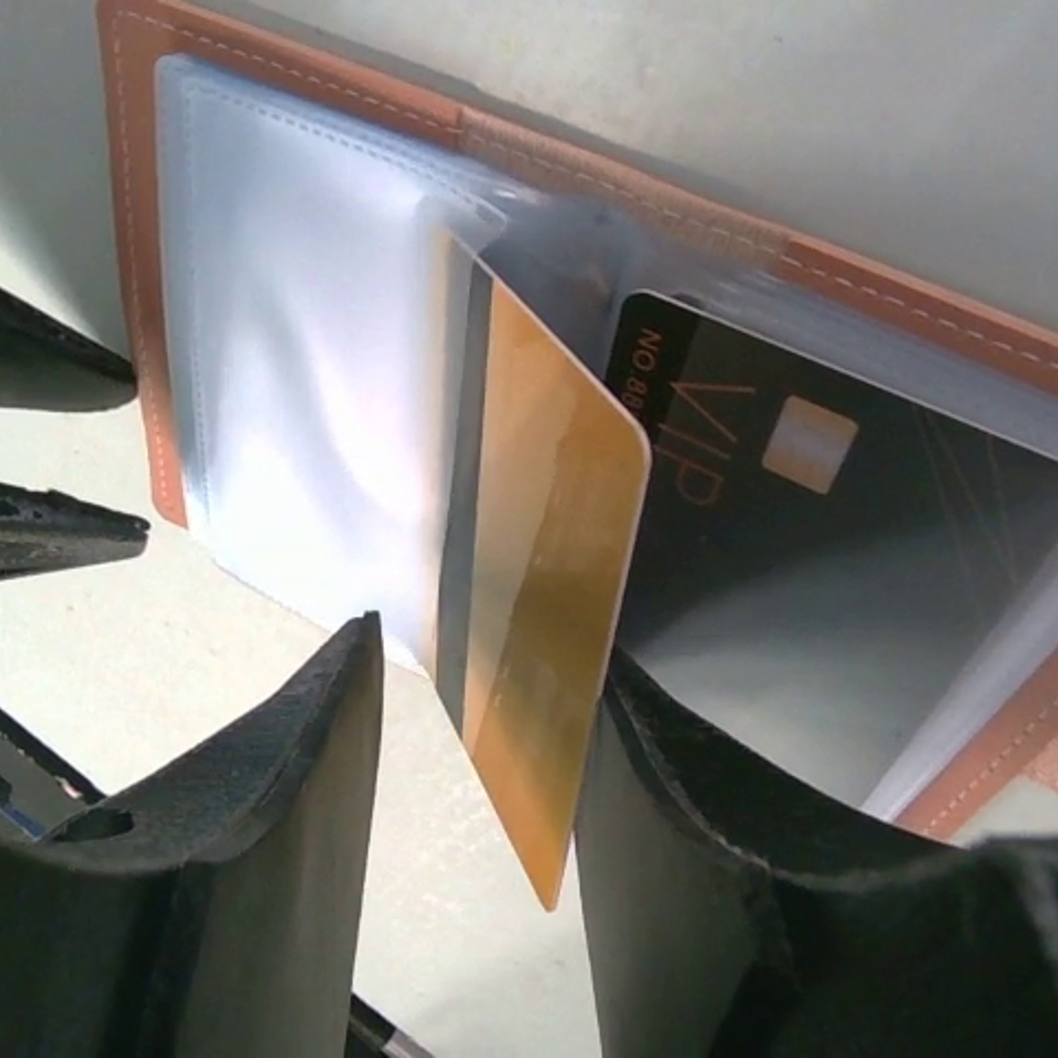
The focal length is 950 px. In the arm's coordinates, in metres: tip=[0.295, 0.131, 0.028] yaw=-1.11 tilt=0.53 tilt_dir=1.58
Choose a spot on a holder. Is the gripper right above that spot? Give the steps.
Holder: pixel (973, 309)
Going straight down, the gripper lands at: (472, 637)
Offset right in the picture ≈ 0.053 m
Offset up in the picture ≈ 0.061 m
Picture right, in the arm's axes = (cos(yaw), sin(yaw)) = (cos(-1.11), sin(-1.11)) = (0.445, -0.896)
Picture up, in the arm's axes = (-sin(yaw), cos(yaw)) = (0.896, 0.445)
Move = offset right × picture right + offset up × picture up = 0.053 × (0.445, -0.896) + 0.061 × (0.896, 0.445) = (0.078, -0.020) m
Goal = tip + move = (0.295, 0.131) + (0.078, -0.020) = (0.373, 0.111) m
Distance to move = √(0.078² + (-0.020)²) = 0.081 m
Lined up (within 0.02 m)? 0.081 ≥ 0.02, so no
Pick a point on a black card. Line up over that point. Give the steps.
Black card: pixel (840, 530)
Going straight down, the gripper lands at: (472, 637)
Offset right in the picture ≈ 0.047 m
Offset up in the picture ≈ 0.034 m
Picture right, in the arm's axes = (cos(yaw), sin(yaw)) = (cos(-1.11), sin(-1.11)) = (0.445, -0.896)
Picture up, in the arm's axes = (-sin(yaw), cos(yaw)) = (0.896, 0.445)
Move = offset right × picture right + offset up × picture up = 0.047 × (0.445, -0.896) + 0.034 × (0.896, 0.445) = (0.051, -0.027) m
Goal = tip + move = (0.295, 0.131) + (0.051, -0.027) = (0.346, 0.104) m
Distance to move = √(0.051² + (-0.027)²) = 0.058 m
Lined up already (within 0.02 m)? 0.058 ≥ 0.02, so no
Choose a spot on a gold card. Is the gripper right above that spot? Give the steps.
Gold card: pixel (543, 574)
Going straight down, the gripper lands at: (472, 637)
Offset right in the picture ≈ 0.013 m
Offset up in the picture ≈ 0.022 m
Picture right, in the arm's axes = (cos(yaw), sin(yaw)) = (cos(-1.11), sin(-1.11)) = (0.445, -0.896)
Picture up, in the arm's axes = (-sin(yaw), cos(yaw)) = (0.896, 0.445)
Move = offset right × picture right + offset up × picture up = 0.013 × (0.445, -0.896) + 0.022 × (0.896, 0.445) = (0.025, -0.002) m
Goal = tip + move = (0.295, 0.131) + (0.025, -0.002) = (0.320, 0.129) m
Distance to move = √(0.025² + (-0.002)²) = 0.025 m
Lined up (within 0.02 m)? 0.025 ≥ 0.02, so no
